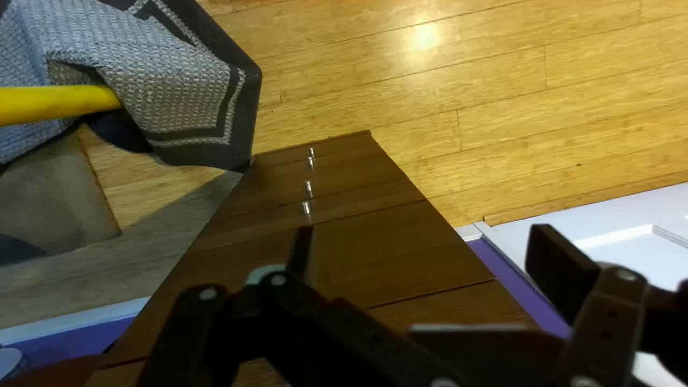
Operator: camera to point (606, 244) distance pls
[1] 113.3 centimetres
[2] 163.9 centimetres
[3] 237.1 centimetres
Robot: [1]
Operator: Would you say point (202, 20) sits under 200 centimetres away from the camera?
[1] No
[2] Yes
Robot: [2]
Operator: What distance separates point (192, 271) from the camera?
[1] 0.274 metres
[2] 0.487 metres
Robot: [2]
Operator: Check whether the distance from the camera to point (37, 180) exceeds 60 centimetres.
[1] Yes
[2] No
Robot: [1]
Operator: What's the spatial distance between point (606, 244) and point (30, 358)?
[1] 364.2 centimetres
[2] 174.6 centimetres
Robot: [2]
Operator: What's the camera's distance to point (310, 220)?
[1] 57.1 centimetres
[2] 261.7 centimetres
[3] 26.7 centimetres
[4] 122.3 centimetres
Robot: [1]
